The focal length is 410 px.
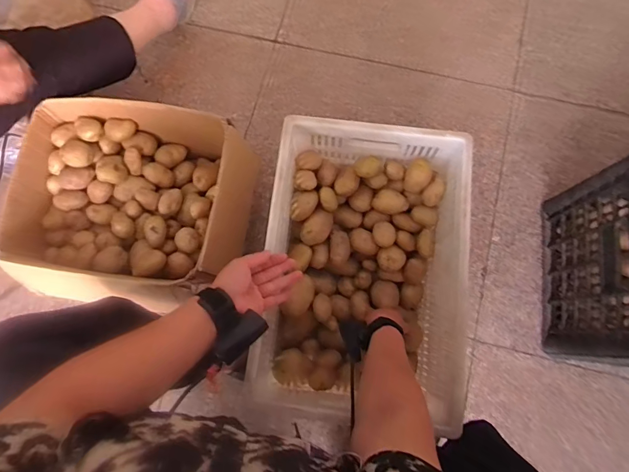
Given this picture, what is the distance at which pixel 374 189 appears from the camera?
0.84 meters

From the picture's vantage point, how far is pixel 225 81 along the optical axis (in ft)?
3.47

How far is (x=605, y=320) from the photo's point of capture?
2.458 ft

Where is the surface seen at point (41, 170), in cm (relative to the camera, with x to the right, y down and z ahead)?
(-55.1, -13.1, 82.0)

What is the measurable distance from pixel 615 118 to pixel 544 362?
1.935ft

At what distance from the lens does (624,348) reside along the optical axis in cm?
69.5

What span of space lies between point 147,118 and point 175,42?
34.0 centimetres

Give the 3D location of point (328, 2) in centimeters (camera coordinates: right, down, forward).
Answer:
(3.8, -62.6, 109.3)

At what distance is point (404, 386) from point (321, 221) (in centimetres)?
38.8

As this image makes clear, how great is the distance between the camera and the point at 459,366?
1.997 feet

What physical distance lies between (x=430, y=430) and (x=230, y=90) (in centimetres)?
90.5

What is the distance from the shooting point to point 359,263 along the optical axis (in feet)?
2.95

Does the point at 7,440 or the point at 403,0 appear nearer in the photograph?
the point at 7,440

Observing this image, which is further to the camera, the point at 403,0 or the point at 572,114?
the point at 403,0

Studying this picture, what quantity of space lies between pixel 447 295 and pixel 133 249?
62.4 cm

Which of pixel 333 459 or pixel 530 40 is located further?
pixel 530 40

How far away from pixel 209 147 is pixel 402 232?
1.542 feet

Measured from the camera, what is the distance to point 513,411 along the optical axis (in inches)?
34.54

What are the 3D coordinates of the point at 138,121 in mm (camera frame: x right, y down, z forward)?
(-370, -242, 858)

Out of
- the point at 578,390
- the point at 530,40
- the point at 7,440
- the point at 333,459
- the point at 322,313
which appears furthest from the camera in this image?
the point at 530,40

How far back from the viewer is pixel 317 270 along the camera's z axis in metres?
0.86

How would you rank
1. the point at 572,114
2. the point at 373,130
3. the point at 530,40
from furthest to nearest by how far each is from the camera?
the point at 530,40 > the point at 572,114 > the point at 373,130

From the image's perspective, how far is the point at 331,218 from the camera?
0.81 m
